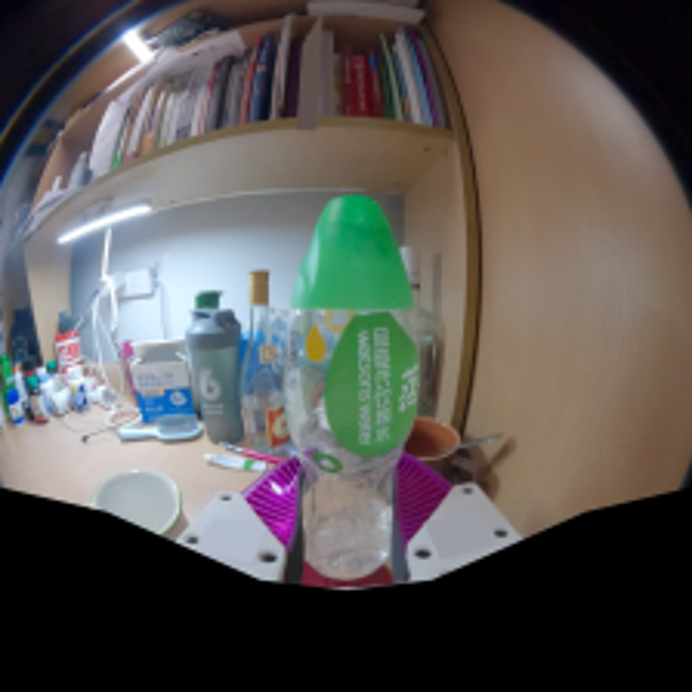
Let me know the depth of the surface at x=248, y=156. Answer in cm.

30.1 cm

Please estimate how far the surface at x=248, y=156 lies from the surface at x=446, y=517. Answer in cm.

43.9 cm

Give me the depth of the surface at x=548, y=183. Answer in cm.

14.6 cm

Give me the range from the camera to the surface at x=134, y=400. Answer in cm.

46.6 cm

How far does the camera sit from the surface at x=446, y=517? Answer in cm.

7.6 cm

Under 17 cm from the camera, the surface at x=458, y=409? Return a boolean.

False

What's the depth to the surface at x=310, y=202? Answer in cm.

58.9 cm

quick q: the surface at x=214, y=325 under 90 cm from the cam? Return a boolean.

True

